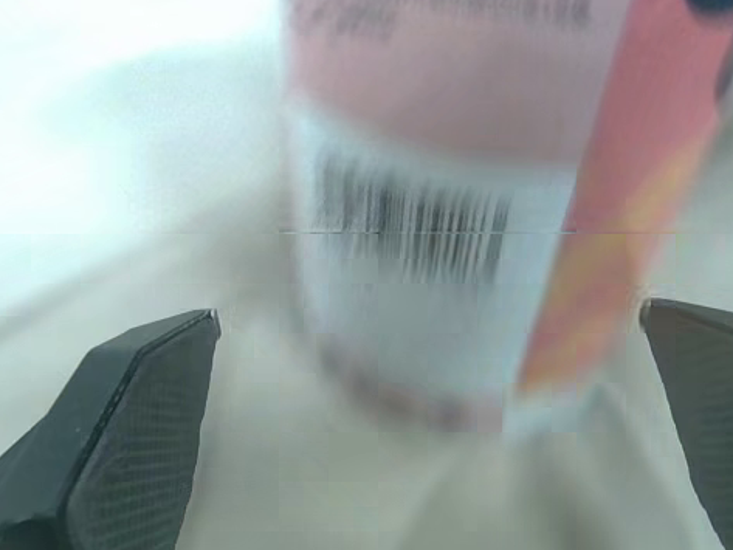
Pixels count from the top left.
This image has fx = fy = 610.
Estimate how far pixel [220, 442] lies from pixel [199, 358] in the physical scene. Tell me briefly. Best guess: 2.5 cm.
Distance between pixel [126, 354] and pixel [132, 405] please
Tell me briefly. Roughly 0.8 cm.
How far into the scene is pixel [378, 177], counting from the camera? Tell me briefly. Around 8.0 cm.
